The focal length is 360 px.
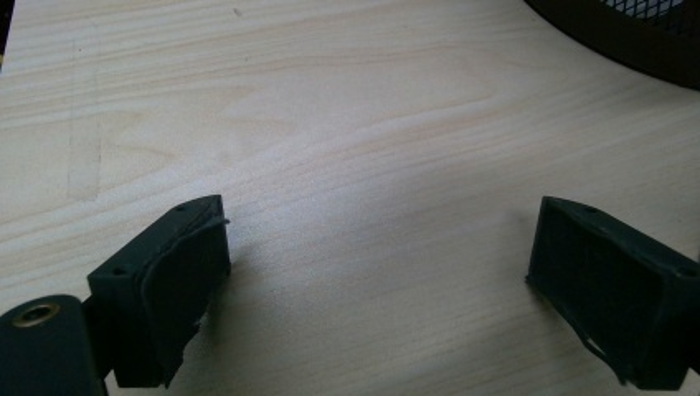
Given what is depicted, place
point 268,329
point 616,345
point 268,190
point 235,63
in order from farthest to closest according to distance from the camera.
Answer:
1. point 235,63
2. point 268,190
3. point 268,329
4. point 616,345

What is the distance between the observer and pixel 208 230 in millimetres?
82

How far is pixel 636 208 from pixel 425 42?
0.344 ft

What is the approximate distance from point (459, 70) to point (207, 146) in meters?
0.11

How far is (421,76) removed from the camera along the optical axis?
0.491ft

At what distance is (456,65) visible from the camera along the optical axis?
153 millimetres

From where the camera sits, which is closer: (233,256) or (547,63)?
(233,256)

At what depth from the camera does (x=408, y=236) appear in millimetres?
114

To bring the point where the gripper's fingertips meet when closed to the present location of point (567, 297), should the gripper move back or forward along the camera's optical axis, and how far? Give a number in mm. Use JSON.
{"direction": "back", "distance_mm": 31}

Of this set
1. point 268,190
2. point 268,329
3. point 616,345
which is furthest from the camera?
point 268,190

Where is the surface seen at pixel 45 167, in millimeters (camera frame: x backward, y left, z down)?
(-125, 108, -11)

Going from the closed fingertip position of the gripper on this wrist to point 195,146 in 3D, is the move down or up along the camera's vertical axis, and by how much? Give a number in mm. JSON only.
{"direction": "up", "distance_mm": 27}

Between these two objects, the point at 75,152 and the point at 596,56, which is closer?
the point at 75,152

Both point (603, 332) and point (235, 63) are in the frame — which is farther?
point (235, 63)

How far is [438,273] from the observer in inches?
4.27

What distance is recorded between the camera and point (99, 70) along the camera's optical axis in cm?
14.9

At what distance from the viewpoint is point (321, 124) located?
0.448 ft

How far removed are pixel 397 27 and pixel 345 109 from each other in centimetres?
5.4

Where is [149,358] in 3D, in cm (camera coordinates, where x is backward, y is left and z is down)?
(-6.2, 3.5, 2.8)

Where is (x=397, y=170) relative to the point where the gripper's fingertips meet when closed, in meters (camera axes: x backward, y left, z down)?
(-0.013, -0.007, -0.017)

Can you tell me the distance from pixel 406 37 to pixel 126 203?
132 mm

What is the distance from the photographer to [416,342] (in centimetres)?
9.9

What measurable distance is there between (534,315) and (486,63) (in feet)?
0.34

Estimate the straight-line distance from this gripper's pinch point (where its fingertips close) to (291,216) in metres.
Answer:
0.03

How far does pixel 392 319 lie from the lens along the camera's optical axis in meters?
0.10

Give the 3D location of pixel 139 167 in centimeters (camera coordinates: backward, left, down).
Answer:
(-12.6, 7.5, -1.1)

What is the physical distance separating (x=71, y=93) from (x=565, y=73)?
20.4 cm
